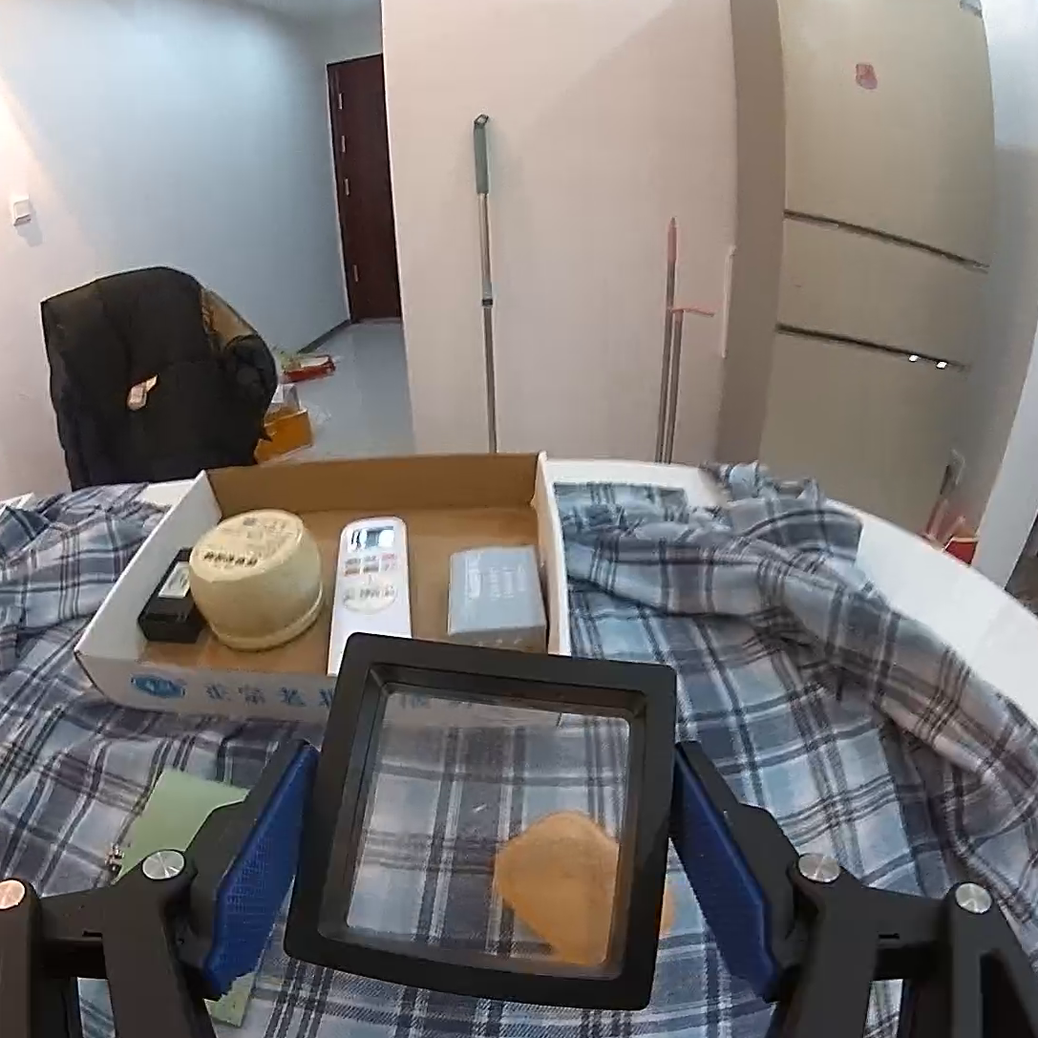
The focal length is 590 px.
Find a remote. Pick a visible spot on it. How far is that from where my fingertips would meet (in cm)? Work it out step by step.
Where the fingertips would meet: at (488, 756), depth ≈ 12.9 cm
Remote: at (372, 601), depth ≈ 29.6 cm
Forward = object depth - fingertip depth = 29.6 - 12.9 = 16.7 cm
Right of the fingertips ≈ -5.8 cm
Down from the fingertips ≈ -3.3 cm
Total distance = √(forward² + right² + down²) = √(16.7² + (-5.8)² + (-3.3)²) = 18.0 cm
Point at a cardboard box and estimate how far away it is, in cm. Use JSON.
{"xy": [452, 502], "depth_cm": 38.2}
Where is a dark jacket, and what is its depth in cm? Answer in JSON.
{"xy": [160, 372], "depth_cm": 122.7}
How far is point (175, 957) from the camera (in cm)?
5.5
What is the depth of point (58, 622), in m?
0.316
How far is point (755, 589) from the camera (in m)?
0.271
